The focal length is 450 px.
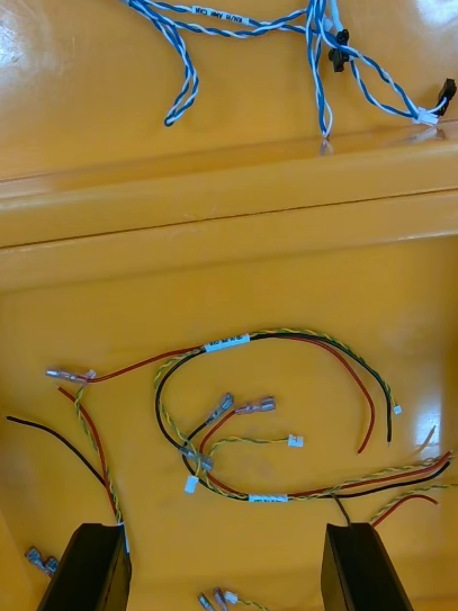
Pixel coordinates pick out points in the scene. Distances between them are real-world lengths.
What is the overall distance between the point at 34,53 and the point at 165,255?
111 millimetres

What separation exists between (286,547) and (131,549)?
10.1 cm

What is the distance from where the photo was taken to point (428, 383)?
0.241 meters

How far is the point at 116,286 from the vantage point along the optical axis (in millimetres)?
219

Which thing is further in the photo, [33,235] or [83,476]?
[83,476]

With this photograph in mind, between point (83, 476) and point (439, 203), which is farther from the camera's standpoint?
point (83, 476)

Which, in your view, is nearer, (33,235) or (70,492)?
(33,235)

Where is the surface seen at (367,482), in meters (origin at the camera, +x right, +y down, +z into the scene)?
(0.084, 0.107, 0.265)

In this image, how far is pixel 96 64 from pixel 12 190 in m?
0.066

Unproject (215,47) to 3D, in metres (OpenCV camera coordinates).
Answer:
(-0.006, -0.106, 0.185)

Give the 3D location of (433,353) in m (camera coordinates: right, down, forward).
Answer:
(0.109, 0.026, 0.235)

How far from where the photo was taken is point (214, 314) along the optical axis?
8.86 inches

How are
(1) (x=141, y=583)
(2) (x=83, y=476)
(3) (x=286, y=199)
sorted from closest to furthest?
(3) (x=286, y=199) < (2) (x=83, y=476) < (1) (x=141, y=583)

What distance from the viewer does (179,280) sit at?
219mm

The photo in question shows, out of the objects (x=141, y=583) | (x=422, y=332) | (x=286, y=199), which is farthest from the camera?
(x=141, y=583)

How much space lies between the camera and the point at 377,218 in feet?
0.481

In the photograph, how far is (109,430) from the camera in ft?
0.815

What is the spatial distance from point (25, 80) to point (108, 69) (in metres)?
0.036

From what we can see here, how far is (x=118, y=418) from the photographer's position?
0.246 meters

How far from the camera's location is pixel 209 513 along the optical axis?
0.271 m

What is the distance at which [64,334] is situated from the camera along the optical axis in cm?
22.8

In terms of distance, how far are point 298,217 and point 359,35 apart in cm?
9.6

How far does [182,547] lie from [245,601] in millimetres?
65
